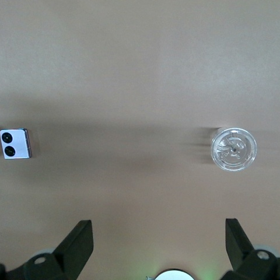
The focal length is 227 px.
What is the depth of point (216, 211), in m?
0.676
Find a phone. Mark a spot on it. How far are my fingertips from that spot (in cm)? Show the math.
Where the fingertips would meet: pixel (159, 222), depth ≈ 16.4 cm
Phone: pixel (15, 143), depth ≈ 64.1 cm
Forward = object depth - fingertip depth = 64.1 - 16.4 = 47.7 cm
Right of the fingertips ≈ -44.4 cm
Down from the fingertips ≈ -5.2 cm
Straight-line distance = √(forward² + right² + down²) = √(47.7² + (-44.4)² + (-5.2)²) = 65.4 cm
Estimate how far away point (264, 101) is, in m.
0.604
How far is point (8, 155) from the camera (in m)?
0.651
